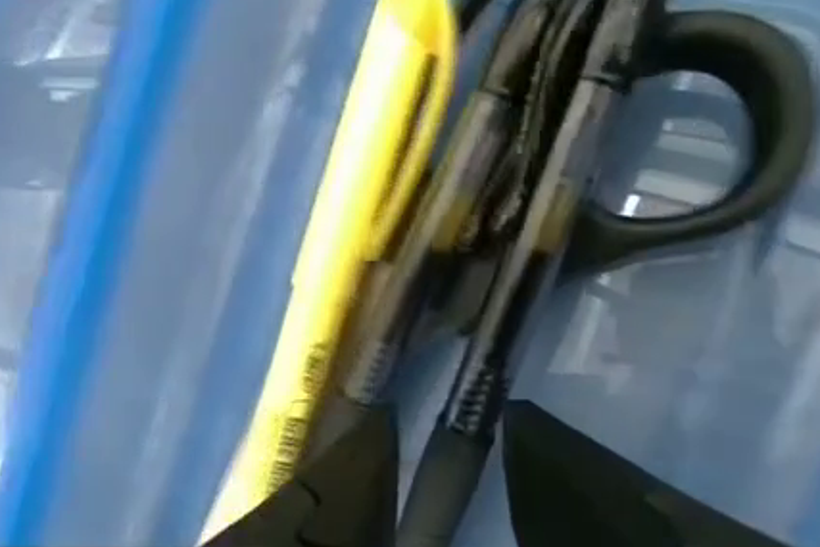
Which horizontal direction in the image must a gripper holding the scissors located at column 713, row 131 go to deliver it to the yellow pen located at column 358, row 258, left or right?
left
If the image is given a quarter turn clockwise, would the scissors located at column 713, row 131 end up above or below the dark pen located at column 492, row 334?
below
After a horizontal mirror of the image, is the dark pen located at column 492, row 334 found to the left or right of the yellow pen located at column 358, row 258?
left
